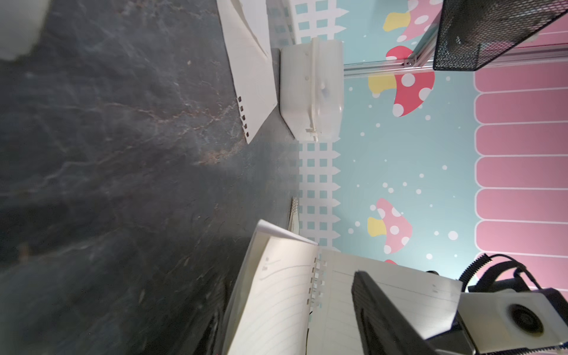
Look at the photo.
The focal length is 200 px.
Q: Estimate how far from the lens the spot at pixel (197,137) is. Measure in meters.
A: Roughly 0.146 m.
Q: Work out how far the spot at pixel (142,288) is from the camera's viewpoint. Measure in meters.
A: Roughly 0.102 m.
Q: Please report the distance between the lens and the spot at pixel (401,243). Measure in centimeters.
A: Roughly 73.8 cm.
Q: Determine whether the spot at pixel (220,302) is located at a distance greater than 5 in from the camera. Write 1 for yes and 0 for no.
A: 0
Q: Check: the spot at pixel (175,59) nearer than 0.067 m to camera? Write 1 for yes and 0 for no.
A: 0
